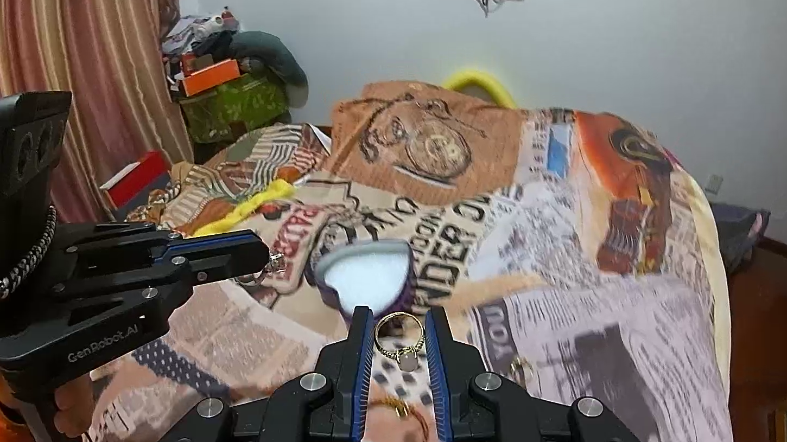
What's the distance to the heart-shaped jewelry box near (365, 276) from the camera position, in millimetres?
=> 323 millimetres
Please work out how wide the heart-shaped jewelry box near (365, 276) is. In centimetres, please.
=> 9.3 centimetres
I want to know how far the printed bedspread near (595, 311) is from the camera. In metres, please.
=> 0.264 metres
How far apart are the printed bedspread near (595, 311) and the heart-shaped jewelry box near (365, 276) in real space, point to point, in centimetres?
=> 22.4 centimetres
